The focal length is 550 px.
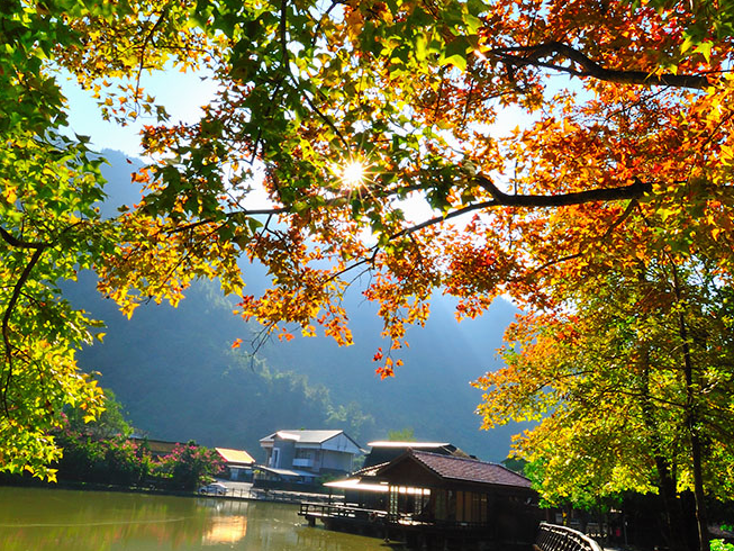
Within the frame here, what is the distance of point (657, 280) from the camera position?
441 inches

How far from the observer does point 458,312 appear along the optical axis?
8.78 meters

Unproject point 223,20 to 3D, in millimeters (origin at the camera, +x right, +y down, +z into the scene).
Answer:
(-958, -1691, 3550)

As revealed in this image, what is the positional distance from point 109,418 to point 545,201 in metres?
56.7

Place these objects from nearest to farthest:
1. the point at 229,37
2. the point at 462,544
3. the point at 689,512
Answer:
the point at 229,37 → the point at 689,512 → the point at 462,544

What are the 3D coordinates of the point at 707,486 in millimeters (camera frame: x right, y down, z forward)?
(7758, 4799, 12953)

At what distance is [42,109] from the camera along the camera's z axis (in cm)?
478

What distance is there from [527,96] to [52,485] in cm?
4198

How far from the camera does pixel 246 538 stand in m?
25.5

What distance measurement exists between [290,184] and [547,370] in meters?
8.90

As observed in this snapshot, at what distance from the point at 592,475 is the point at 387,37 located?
1265cm

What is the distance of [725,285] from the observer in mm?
12144

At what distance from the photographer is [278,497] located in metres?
51.5

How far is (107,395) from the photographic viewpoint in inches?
293

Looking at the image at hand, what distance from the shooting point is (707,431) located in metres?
10.5

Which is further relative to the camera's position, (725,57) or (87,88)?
(87,88)

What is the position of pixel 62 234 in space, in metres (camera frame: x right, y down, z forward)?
(-3.12, -0.42, 5.47)

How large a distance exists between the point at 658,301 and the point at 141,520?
2726 cm

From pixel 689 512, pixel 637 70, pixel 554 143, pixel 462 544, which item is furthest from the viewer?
pixel 462 544

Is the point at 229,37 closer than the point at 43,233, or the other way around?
the point at 229,37

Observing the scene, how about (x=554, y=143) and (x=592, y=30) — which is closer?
(x=592, y=30)

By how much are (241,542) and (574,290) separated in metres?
19.6

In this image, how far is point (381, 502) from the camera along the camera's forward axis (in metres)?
40.4
